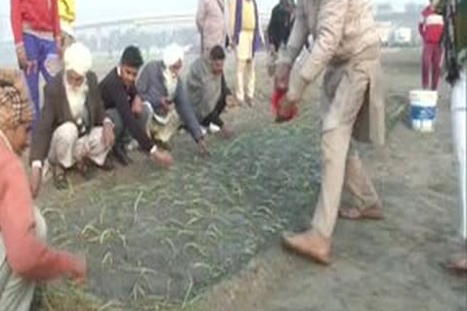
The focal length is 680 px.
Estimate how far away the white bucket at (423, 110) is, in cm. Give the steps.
Opposite edges: (423, 89), (423, 132)
True size ≈ 38.0 cm
Size in the image = 132 - 89 = 43 px
Distance = focal length × true size / size in the image = 680 × 38.0 / 43 = 600.9 cm
